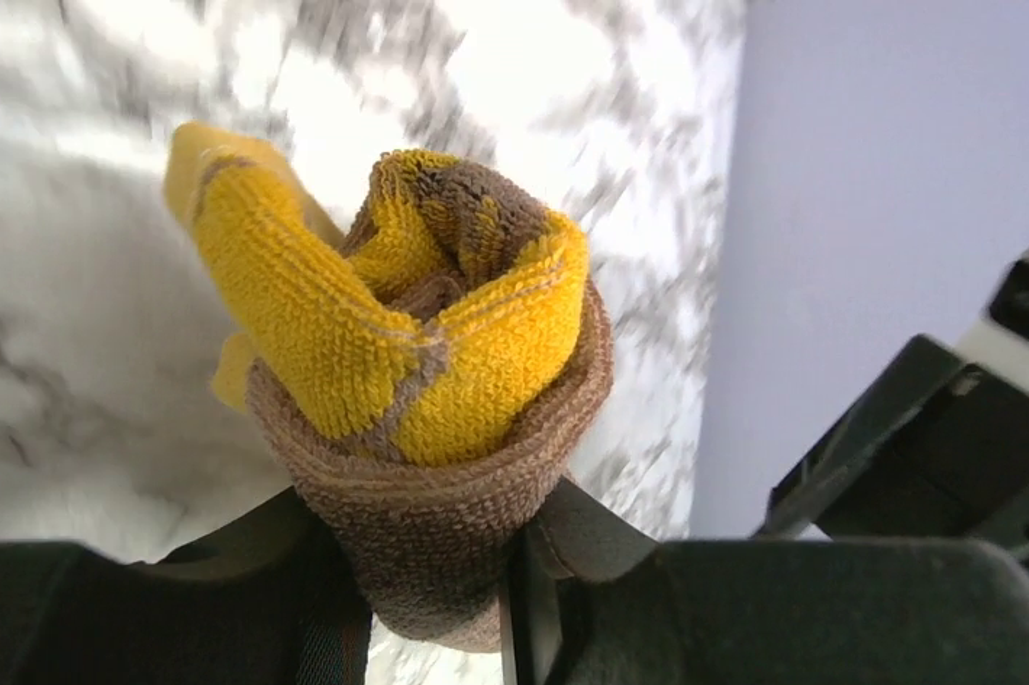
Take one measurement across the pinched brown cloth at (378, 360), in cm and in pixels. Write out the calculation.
True size ~ 6.3 cm
Edges: (354, 569), (404, 152)
Size in the image = sqrt((404 - 354)**2 + (569 - 152)**2) = 420 px
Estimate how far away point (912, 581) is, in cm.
3.2
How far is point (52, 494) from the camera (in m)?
0.135
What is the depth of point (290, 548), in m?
0.075
